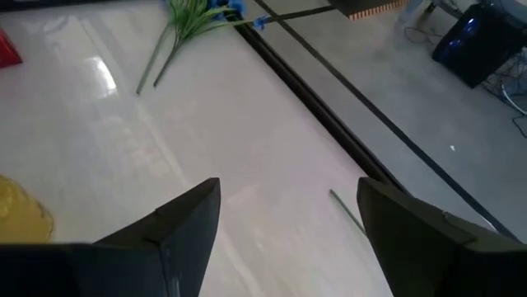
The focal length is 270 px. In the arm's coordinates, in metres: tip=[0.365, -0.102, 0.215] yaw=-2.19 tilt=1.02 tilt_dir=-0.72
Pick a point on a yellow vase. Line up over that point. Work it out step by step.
Yellow vase: pixel (26, 219)
Going straight down, the gripper lands at: (235, 289)
Gap right in the image ≈ -0.175 m
Gap up in the image ≈ 0.028 m
Image right, in the arm's axes = (cos(yaw), sin(yaw)) = (cos(-2.19), sin(-2.19)) = (-0.580, -0.814)
Image up, in the arm's axes = (-sin(yaw), cos(yaw)) = (0.814, -0.580)
Move = gap right * image right + gap up * image up = -0.175 * (-0.580, -0.814) + 0.028 * (0.814, -0.580) = (0.124, 0.126) m
Goal = tip + move = (0.365, -0.102) + (0.124, 0.126) = (0.489, 0.024) m
Length of the move = sqrt(0.124^2 + 0.126^2) = 0.177 m
Already lined up (within 0.02 m)? 0.177 >= 0.02, so no
